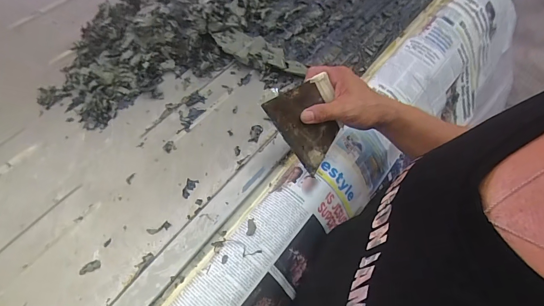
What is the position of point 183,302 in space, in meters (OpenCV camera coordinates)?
(-0.112, 0.189, 0.414)

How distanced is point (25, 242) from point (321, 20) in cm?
64.7

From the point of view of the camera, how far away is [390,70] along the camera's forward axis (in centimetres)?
63.7

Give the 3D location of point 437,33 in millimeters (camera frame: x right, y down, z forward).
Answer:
(355, -257, 704)

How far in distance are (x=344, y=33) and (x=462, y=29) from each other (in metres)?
0.279

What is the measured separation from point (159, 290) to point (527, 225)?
0.400 meters

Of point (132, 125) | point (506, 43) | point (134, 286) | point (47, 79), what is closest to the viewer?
point (134, 286)

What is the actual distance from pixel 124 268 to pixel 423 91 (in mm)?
587

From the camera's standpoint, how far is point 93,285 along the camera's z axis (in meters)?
0.421

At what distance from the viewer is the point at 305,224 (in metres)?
0.476

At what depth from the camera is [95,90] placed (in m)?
0.544

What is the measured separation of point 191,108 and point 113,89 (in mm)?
143

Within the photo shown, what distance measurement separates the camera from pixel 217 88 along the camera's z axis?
1.892ft

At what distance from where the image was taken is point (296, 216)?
47.6cm

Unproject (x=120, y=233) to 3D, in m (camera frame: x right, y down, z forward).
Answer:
(-0.209, 0.111, 0.454)

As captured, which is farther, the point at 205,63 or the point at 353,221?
the point at 205,63

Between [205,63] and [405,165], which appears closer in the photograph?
[205,63]

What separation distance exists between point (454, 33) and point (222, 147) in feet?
1.860

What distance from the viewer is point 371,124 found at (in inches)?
17.59

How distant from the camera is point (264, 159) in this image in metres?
0.520

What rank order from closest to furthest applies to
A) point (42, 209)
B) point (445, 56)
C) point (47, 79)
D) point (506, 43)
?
point (42, 209) < point (47, 79) < point (445, 56) < point (506, 43)

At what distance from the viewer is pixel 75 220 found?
45.5 cm

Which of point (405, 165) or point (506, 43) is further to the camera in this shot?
point (506, 43)
